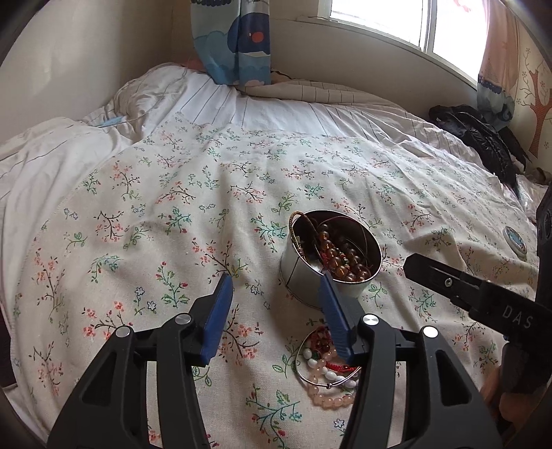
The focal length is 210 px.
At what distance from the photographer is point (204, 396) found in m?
0.119

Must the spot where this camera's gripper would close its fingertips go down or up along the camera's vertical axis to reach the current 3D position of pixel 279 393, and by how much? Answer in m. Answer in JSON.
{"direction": "down", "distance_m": 0.087}

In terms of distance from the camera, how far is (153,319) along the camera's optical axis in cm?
15.9

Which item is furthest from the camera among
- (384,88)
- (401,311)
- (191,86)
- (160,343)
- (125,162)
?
(384,88)

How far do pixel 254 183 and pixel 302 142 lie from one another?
214 mm

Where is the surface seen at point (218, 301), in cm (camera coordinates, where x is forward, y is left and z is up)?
(9.6, 2.7, -3.7)

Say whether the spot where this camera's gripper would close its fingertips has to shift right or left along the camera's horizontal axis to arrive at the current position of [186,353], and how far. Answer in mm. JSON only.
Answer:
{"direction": "left", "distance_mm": 32}

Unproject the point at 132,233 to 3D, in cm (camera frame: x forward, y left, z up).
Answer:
(21.0, 16.6, -1.0)

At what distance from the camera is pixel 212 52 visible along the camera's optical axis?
610 millimetres

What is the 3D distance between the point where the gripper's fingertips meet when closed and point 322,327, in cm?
8.7

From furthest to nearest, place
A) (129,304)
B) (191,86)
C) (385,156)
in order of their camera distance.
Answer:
(191,86)
(385,156)
(129,304)

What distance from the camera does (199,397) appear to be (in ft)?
0.384

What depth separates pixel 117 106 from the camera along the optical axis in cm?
47.4

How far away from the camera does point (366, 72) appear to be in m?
0.787

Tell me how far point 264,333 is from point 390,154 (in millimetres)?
499

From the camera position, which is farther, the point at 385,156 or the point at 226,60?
the point at 226,60

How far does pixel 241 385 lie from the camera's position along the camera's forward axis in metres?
0.128

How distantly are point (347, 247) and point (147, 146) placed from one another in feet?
1.329

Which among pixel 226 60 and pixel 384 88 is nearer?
pixel 226 60

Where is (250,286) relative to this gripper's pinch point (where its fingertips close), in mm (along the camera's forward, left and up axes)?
(62, 22, -22)

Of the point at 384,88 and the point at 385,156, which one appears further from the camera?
the point at 384,88

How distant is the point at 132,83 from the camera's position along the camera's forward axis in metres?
0.494

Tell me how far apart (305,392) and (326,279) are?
0.332ft

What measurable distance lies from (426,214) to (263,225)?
257mm

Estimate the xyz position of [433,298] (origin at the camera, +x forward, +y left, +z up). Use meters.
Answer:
(0.199, -0.199, -0.092)

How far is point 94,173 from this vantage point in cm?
22.2

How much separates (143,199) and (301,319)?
0.894 feet
